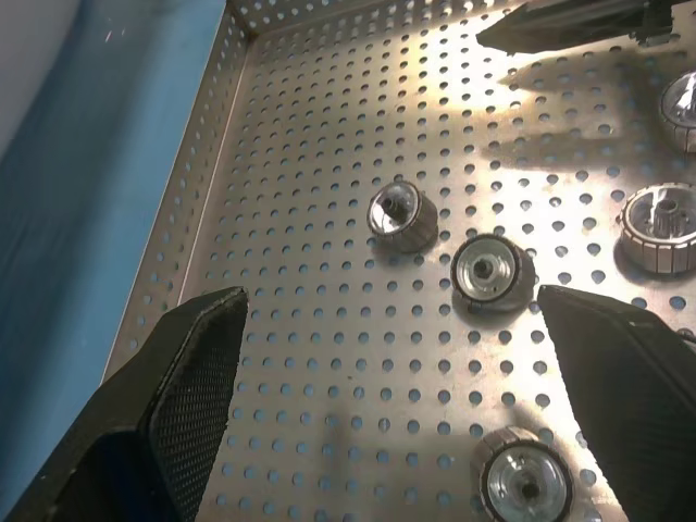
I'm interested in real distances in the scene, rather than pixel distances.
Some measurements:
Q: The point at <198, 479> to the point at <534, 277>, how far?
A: Straight line: 18.6cm.
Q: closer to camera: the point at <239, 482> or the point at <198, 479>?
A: Going with the point at <198, 479>.
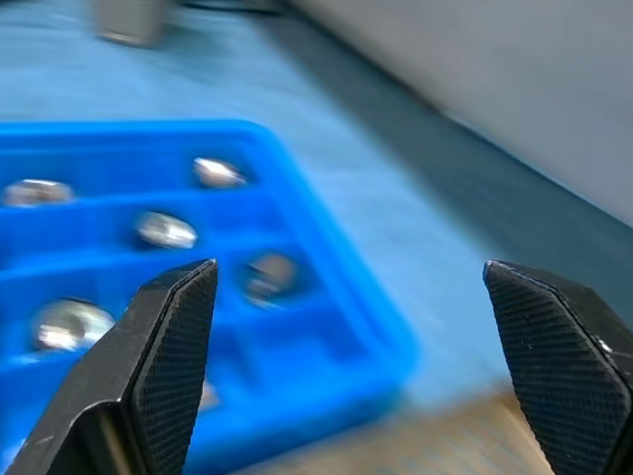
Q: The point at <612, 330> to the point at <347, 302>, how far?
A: Straight line: 16.5cm.
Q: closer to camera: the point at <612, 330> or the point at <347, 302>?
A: Going with the point at <612, 330>.
